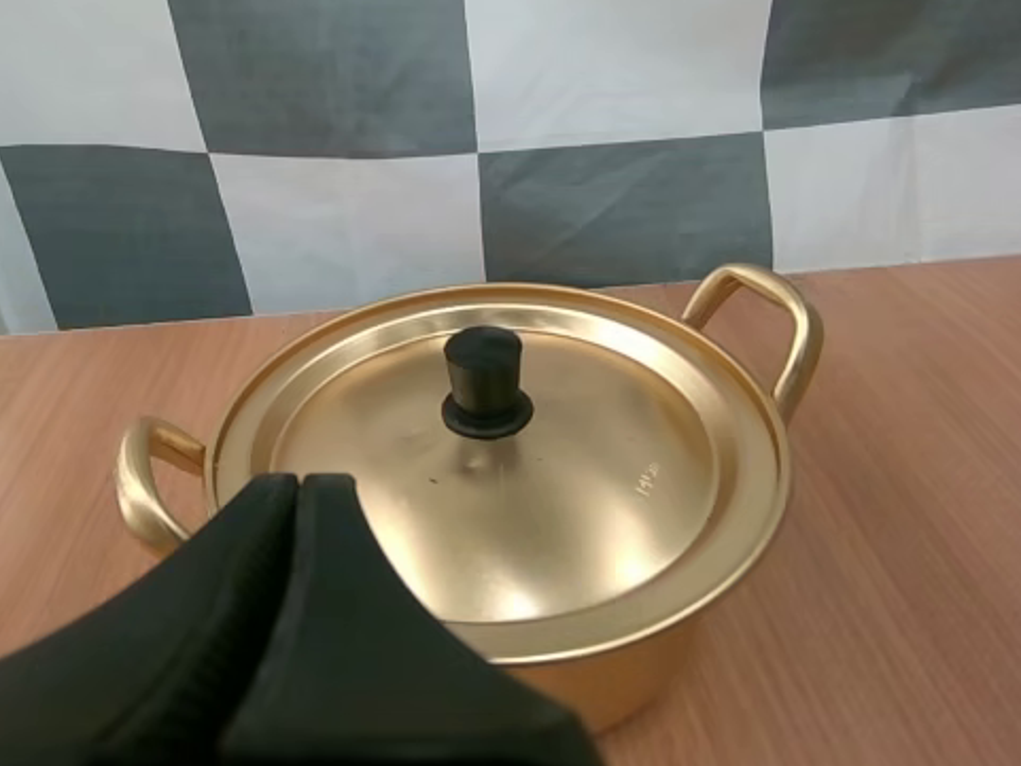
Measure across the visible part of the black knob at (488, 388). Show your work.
Actual size: about 3.3 cm
Opposite edges: (488, 325), (488, 438)
Size in the image = 438 - 325 = 113 px
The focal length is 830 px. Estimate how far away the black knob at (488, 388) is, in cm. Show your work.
Depth = focal length * actual size / size in the image = 830 * 3.3 / 113 = 24.2 cm
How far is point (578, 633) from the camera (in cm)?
18.4
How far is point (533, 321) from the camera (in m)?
0.310
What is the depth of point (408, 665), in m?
0.065
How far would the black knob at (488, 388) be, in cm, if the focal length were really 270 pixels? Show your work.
Depth = focal length * actual size / size in the image = 270 * 3.3 / 113 = 7.9 cm
